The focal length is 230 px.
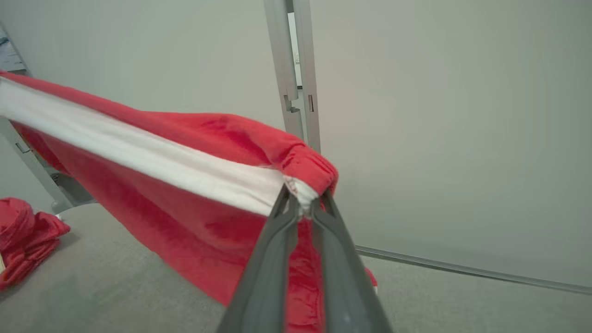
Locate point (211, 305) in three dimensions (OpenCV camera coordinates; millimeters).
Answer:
(-97, 160, 259)

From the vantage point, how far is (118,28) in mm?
495

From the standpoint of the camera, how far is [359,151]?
470mm

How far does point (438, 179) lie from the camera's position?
448 mm

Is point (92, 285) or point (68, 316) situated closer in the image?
point (68, 316)

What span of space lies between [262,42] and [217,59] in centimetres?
10.7

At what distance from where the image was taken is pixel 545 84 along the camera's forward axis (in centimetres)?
32.8

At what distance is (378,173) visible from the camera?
0.481 m

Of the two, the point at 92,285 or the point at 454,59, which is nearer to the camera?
the point at 92,285

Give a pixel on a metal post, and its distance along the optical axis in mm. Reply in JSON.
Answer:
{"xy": [283, 62], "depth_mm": 431}

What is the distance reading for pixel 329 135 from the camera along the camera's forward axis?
47.2cm

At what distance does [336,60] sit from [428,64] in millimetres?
147

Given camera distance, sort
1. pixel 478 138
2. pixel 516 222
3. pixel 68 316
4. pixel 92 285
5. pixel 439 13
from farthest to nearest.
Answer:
pixel 516 222 → pixel 478 138 → pixel 439 13 → pixel 92 285 → pixel 68 316

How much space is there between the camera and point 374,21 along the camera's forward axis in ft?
1.170

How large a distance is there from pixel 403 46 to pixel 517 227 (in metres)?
0.428

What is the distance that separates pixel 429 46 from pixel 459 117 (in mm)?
131

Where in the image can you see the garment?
[162, 194]

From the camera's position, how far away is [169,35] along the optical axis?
0.468 metres

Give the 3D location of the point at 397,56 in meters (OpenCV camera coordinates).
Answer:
(0.166, -0.180, 0.371)
